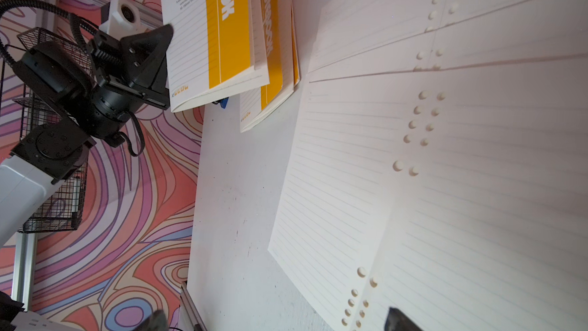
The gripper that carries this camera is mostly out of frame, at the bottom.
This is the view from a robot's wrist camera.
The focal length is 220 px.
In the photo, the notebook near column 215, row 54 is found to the left of the gripper.
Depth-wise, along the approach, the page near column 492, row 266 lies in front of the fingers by 36 millimetres.
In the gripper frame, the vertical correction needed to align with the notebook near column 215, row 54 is 105 millimetres up.
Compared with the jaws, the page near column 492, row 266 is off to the right.
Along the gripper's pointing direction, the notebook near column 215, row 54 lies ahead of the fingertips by 218 millimetres.
